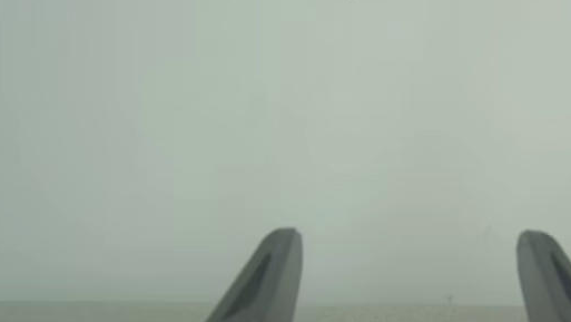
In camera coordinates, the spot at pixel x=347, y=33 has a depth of five hundred fifty-eight millimetres.
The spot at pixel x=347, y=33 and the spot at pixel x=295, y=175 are one hundred fifty-six millimetres apart.
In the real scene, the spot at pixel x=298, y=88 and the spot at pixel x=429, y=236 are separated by two hundred twenty-four millimetres, point to point.
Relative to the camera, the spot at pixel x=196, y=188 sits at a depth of five hundred ninety-five millimetres.
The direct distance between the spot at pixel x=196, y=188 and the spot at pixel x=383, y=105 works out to two hundred sixteen millimetres.
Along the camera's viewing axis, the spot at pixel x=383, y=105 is five hundred seventy-four millimetres out.
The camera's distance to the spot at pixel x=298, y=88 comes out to five hundred seventy-one millimetres.
